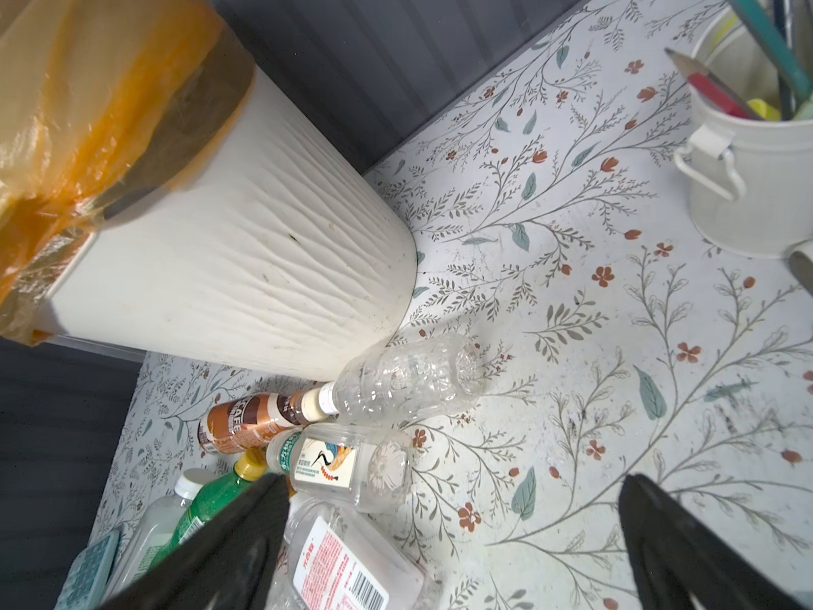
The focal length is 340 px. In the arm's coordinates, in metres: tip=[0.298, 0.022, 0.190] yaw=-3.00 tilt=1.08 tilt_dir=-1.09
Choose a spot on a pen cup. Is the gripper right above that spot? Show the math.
Pen cup: pixel (785, 181)
Spot straight below the gripper: (588, 497)
Offset right in the image ~ 0.135 m
Offset up in the image ~ 0.125 m
Image right, in the arm's axes = (cos(yaw), sin(yaw)) = (cos(-3.00), sin(-3.00)) = (-0.990, -0.141)
Image up, in the arm's axes = (-sin(yaw), cos(yaw)) = (0.141, -0.990)
Move = offset right * image right + offset up * image up = 0.135 * (-0.990, -0.141) + 0.125 * (0.141, -0.990) = (-0.116, -0.143) m
Target = tip + move = (0.298, 0.022) + (-0.116, -0.143) = (0.182, -0.121) m
Length of the move = sqrt((-0.116)**2 + (-0.143)**2) = 0.184 m
Lined up (within 0.02 m)? 0.184 >= 0.02, so no
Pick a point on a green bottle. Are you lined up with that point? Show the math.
Green bottle: pixel (229, 486)
Spot straight below the gripper: (588, 497)
Offset right in the image ~ -0.358 m
Offset up in the image ~ 0.013 m
Image right, in the arm's axes = (cos(yaw), sin(yaw)) = (cos(-3.00), sin(-3.00)) = (-0.990, -0.141)
Image up, in the arm's axes = (-sin(yaw), cos(yaw)) = (0.141, -0.990)
Move = offset right * image right + offset up * image up = -0.358 * (-0.990, -0.141) + 0.013 * (0.141, -0.990) = (0.356, 0.038) m
Target = tip + move = (0.298, 0.022) + (0.356, 0.038) = (0.654, 0.060) m
Length of the move = sqrt(0.356**2 + 0.038**2) = 0.358 m
Lined up (within 0.02 m)? 0.358 >= 0.02, so no
